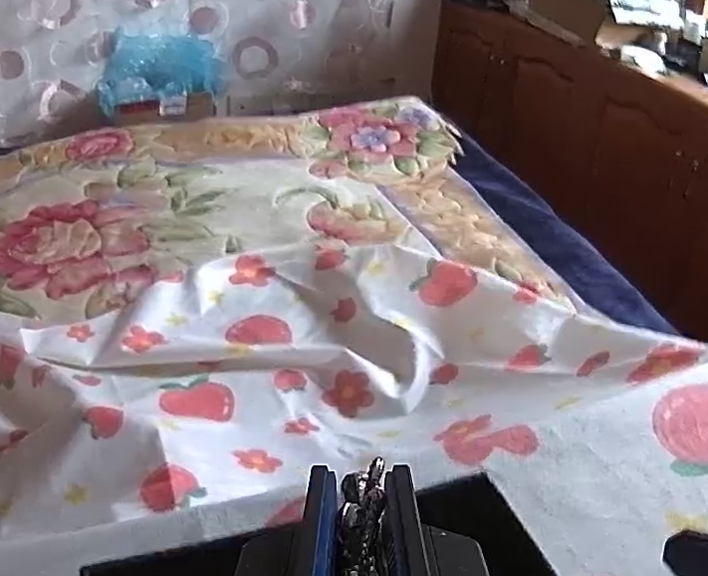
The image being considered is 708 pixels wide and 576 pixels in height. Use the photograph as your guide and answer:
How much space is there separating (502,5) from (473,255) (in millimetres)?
1308

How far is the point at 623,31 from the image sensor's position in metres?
1.457

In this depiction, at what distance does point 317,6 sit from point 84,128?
841 millimetres

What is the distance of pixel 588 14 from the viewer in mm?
1465

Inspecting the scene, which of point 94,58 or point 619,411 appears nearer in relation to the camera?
point 619,411

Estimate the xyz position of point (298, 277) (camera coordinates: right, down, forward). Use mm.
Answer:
(-76, -15, 840)

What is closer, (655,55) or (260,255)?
(260,255)

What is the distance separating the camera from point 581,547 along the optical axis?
0.744 feet

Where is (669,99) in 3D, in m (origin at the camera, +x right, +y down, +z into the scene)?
(0.753, -0.466, 1.289)

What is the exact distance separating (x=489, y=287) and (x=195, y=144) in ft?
2.319

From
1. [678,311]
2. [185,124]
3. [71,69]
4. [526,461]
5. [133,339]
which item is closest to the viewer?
[526,461]

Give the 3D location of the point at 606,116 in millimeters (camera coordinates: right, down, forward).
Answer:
(665, -464, 1487)

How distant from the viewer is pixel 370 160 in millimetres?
1210

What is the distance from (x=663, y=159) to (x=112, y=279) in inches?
49.18

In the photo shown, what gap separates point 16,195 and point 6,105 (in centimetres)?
88.1

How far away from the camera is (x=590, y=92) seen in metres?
1.525

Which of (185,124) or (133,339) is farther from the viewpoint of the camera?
(185,124)

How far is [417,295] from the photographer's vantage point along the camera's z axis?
0.760 meters

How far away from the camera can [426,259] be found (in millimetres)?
800

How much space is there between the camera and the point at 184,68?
1754mm

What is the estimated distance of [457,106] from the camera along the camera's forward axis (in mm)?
2099

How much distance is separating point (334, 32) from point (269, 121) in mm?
825

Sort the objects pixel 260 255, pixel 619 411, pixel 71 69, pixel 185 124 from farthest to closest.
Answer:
1. pixel 71 69
2. pixel 185 124
3. pixel 260 255
4. pixel 619 411
